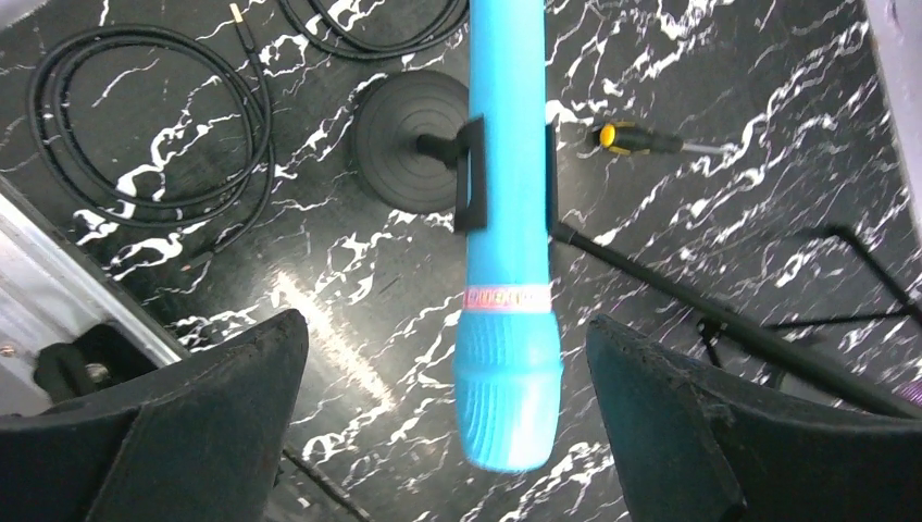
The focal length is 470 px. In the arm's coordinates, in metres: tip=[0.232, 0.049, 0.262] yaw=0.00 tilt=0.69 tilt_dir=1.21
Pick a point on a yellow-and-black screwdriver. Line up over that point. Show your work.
Yellow-and-black screwdriver: pixel (625, 138)
Where the gripper would land: (362, 217)
Gap right in the image ≈ 0.225 m
Gap up in the image ≈ 0.064 m
Image right, in the arm's axes = (cos(yaw), sin(yaw)) = (cos(0.00), sin(0.00)) = (1.000, 0.000)
Image up, in the arm's axes = (-sin(yaw), cos(yaw)) = (0.000, 1.000)
Move = gap right × image right + gap up × image up = 0.225 × (1.000, 0.000) + 0.064 × (0.000, 1.000) = (0.225, 0.064) m
Goal = tip + move = (0.232, 0.049) + (0.225, 0.064) = (0.457, 0.113) m
Distance to move = √(0.225² + 0.064²) = 0.234 m
Lined up to begin with (within 0.02 m)? 0.234 ≥ 0.02, so no
